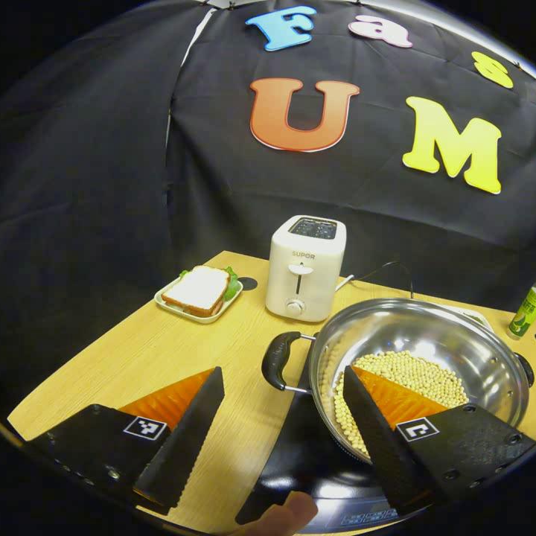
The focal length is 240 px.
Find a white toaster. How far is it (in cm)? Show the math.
Location: (307, 248)
Opposite edges: (269, 262), (339, 273)
Size in the image = sqrt((339 - 269)**2 + (273 - 262)**2) = 71 px
True size ~ 11.5 cm
Depth = focal length * true size / size in the image = 240 * 11.5 / 71 = 38.9 cm
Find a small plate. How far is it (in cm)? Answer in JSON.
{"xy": [175, 310], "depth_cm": 37.2}
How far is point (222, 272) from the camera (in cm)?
46.9
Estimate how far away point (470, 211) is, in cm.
54.8
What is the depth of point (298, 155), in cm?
58.5
